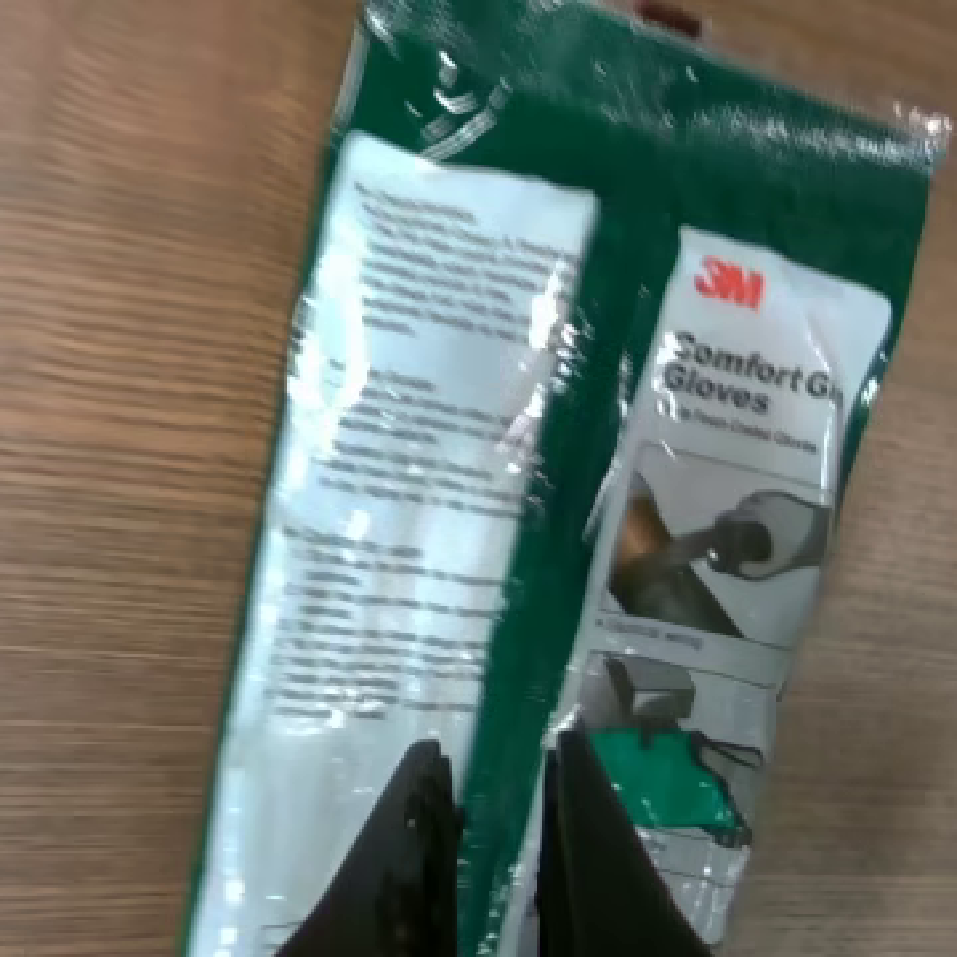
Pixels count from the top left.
(1) Please report the distance between the fingertips and the green package located at (615, 229). [cm] Answer in JSON.
Solution: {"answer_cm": 12.3}
